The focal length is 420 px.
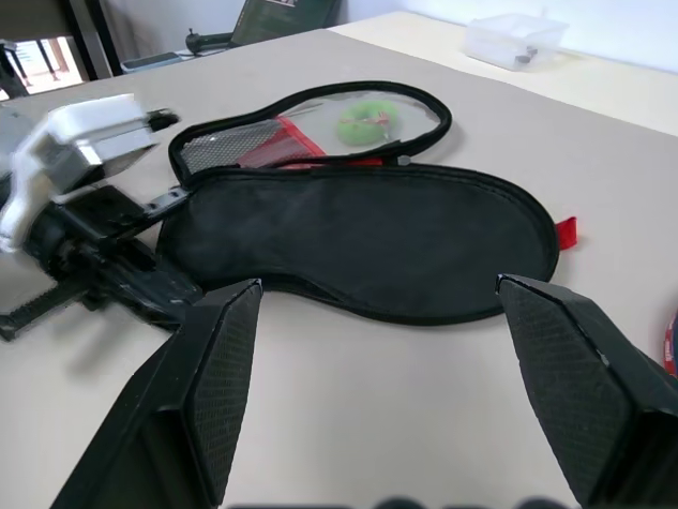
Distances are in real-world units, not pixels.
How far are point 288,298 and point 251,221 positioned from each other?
7.8 centimetres

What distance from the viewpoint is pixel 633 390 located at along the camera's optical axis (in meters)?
0.06

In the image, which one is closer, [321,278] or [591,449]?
[591,449]

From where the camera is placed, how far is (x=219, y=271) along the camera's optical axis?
0.26 meters

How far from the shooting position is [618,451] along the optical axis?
0.06 metres

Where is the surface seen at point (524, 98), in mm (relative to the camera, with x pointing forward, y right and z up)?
(488, 215, 182)

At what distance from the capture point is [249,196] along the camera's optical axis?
32.9cm

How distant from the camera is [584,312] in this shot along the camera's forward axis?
0.07 m

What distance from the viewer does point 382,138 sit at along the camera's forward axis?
421mm

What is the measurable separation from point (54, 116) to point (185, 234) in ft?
0.38

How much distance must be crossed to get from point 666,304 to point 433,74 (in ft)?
1.32

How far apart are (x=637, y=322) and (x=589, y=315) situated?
208mm

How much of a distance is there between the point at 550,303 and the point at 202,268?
0.735 feet

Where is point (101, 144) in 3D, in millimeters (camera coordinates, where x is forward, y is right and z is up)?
(201, -115, 53)

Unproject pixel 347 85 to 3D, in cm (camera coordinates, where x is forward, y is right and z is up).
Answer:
(50.7, 1.0, 20.4)

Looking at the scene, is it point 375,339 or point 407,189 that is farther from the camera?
point 407,189

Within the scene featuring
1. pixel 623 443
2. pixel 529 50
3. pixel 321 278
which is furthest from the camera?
pixel 529 50

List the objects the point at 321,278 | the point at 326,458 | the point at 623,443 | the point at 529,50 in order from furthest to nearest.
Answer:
1. the point at 529,50
2. the point at 321,278
3. the point at 326,458
4. the point at 623,443

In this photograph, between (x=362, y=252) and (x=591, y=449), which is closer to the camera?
(x=591, y=449)

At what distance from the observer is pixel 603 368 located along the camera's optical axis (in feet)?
0.21

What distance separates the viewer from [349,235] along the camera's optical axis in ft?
0.97

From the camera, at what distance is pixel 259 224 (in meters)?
0.30

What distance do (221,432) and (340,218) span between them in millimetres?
246
